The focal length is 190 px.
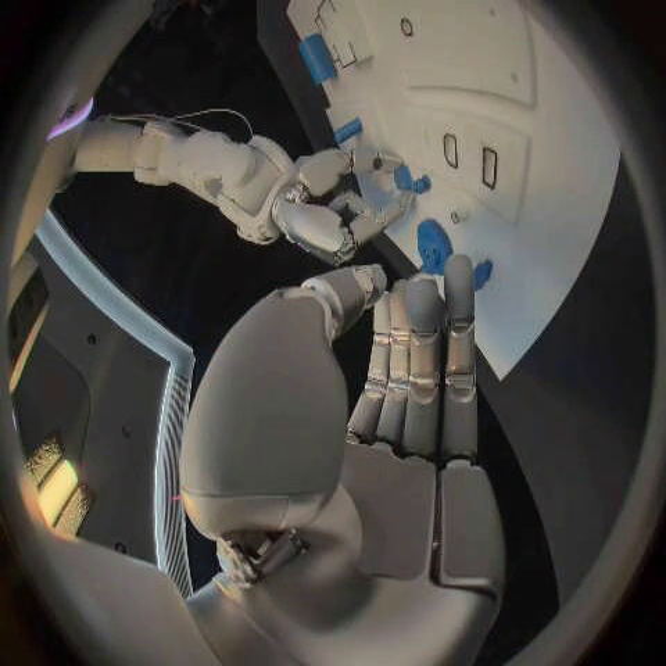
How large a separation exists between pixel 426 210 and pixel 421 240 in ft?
0.109

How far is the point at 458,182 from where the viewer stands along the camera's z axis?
0.377 feet

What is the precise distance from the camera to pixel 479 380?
0.857ft

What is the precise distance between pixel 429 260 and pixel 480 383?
20.0 centimetres

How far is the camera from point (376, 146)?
0.198 meters

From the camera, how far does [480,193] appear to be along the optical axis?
10.0cm

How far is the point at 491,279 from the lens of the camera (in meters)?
0.141

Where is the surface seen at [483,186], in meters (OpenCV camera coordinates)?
(0.108, -0.085, 0.094)

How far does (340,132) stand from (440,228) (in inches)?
6.22

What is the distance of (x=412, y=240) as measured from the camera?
0.895 feet

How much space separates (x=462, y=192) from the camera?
12.0cm

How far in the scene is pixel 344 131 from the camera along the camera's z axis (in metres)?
0.186

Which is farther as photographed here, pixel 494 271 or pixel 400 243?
pixel 400 243

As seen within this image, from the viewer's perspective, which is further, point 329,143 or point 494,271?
point 329,143

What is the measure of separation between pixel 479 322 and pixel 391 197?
7.62 inches

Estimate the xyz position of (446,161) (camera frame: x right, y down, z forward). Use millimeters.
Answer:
(93, -115, 115)

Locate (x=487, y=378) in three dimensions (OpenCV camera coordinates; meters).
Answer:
(0.236, 0.055, 0.229)

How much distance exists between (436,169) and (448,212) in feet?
0.134

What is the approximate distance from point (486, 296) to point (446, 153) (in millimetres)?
122

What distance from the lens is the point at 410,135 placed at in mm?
138
